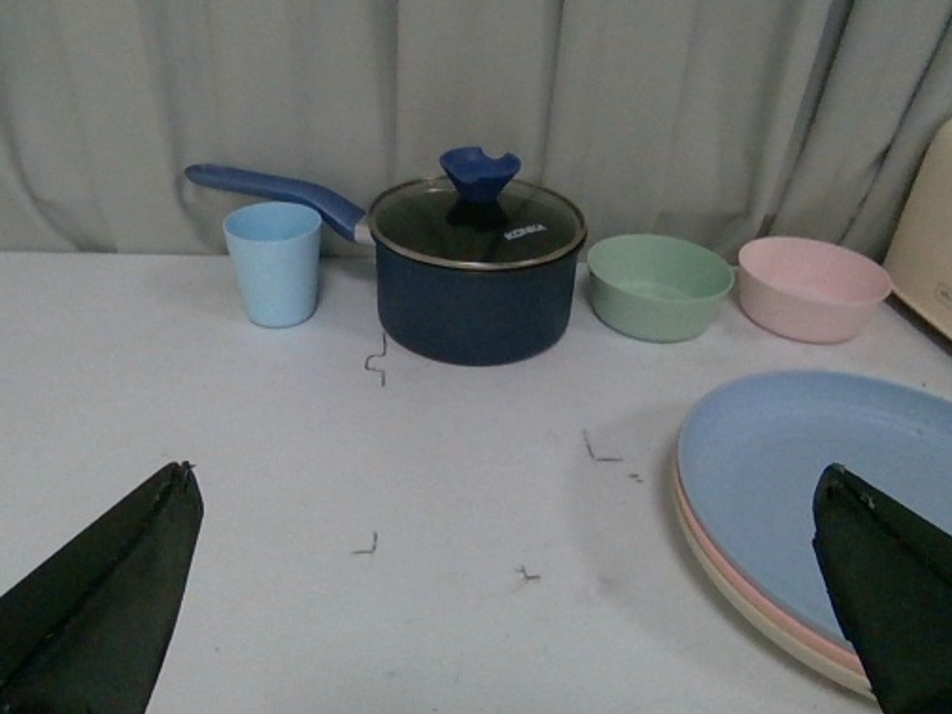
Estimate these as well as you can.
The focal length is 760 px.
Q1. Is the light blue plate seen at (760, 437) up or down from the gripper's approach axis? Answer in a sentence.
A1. In the gripper's own frame, the vertical direction toward the light blue plate seen at (760, 437) is down.

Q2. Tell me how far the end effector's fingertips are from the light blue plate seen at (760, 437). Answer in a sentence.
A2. Distance from the claw tips to the light blue plate seen at (760, 437) is estimated at 435mm.

